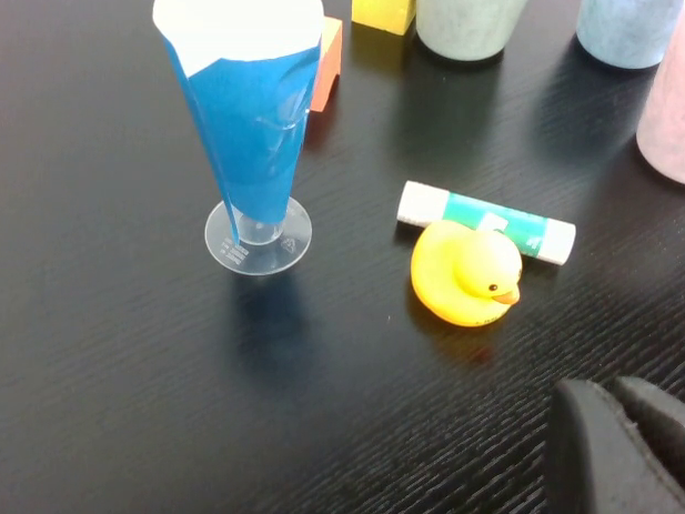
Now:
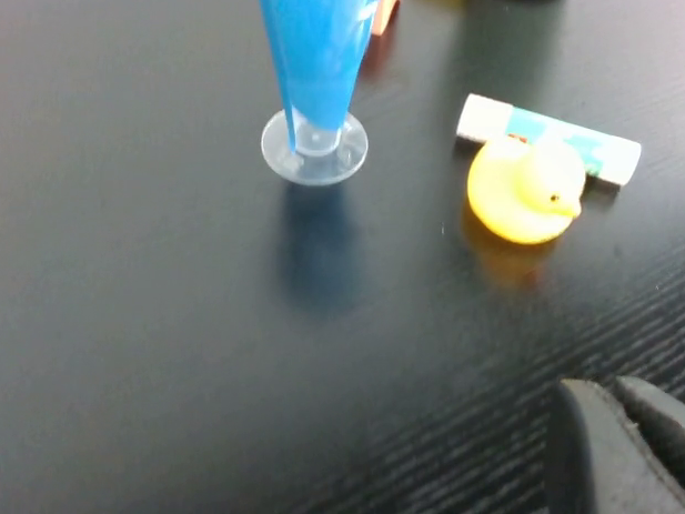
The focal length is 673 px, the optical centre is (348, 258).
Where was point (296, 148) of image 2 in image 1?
[240, 239]
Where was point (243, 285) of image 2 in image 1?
[190, 390]
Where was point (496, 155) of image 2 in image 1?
[437, 241]
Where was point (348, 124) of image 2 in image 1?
[290, 211]
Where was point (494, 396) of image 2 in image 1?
[445, 493]
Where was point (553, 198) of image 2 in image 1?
[492, 287]
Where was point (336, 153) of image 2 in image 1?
[280, 242]
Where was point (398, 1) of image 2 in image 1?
[337, 76]
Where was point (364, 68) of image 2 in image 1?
[307, 146]
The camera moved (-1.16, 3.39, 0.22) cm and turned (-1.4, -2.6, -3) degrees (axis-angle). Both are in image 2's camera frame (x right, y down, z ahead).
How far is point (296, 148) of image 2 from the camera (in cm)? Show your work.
In image 1: (240, 239)
Lens distortion: small
With the camera's turn undone = (240, 239) rotated by (1.4, 2.6, 3) degrees = (273, 218)
Shift in y = 218 - 148 = 70 px
Pixels from centre = 218 - 258 = -40 px
Depth = (focal length * move down - pixels from centre * move ahead) / shift = (673 * 3.39 - (-40) * 0.22) / 70 = (2281.47 - (-8.8)) / 70 = 2290.27 / 70 = 32.7 cm
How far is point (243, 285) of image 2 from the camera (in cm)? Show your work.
In image 1: (190, 390)
Lens distortion: small
With the camera's turn undone = (190, 390) rotated by (1.4, 2.6, 3) degrees = (216, 364)
Shift in y = 364 - 285 = 79 px
Pixels from centre = 364 - 258 = 106 px
Depth = (focal length * move down - pixels from centre * move ahead) / shift = (673 * 3.39 - 106 * 0.22) / 79 = (2281.47 - 23.32) / 79 = 2258.15 / 79 = 28.6 cm
